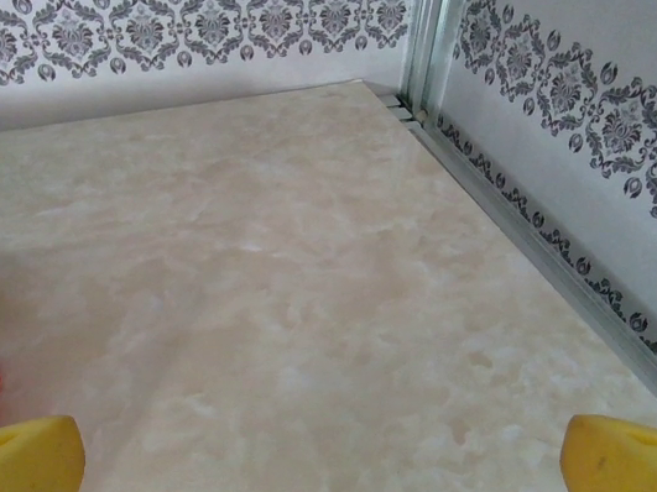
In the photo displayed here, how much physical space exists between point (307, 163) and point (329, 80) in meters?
0.153

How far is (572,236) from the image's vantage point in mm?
400

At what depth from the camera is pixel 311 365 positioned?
0.896ft

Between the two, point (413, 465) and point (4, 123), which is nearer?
point (413, 465)

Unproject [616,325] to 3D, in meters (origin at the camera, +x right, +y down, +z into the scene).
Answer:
(0.212, 0.059, 0.357)

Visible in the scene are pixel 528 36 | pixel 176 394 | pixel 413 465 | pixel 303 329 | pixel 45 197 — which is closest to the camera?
pixel 413 465

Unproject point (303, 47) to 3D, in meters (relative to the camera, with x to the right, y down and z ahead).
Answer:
(-0.025, -0.199, 0.492)

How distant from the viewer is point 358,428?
0.247 m

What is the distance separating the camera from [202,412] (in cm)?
24.9

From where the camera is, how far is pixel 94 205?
0.363m

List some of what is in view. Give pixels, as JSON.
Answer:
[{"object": "metal rail", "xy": [545, 246]}]

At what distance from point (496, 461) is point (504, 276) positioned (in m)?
0.132

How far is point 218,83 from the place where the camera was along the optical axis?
0.485 metres

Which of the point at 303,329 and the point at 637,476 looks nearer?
the point at 637,476

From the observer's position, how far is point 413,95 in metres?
0.548

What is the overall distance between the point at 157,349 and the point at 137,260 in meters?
0.077

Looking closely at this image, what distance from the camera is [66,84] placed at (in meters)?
0.437

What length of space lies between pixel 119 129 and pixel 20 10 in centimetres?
11.4
